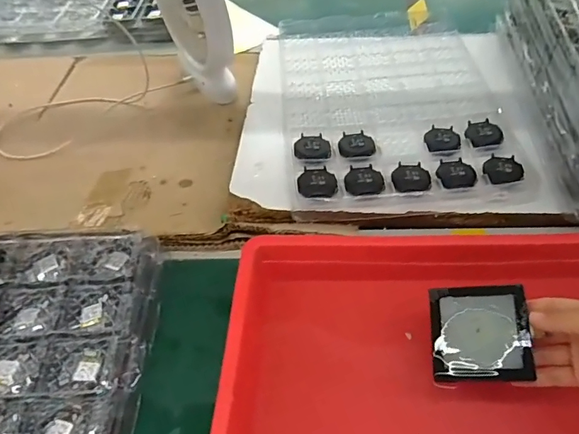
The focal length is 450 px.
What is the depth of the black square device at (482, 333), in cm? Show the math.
Opposite edges: (431, 334), (531, 334)
Physical span ≈ 8.5 cm
Apparent span = 531 − 431 = 100 px
Depth = focal length × physical span / apparent span = 450 × 8.5 / 100 = 38.2 cm
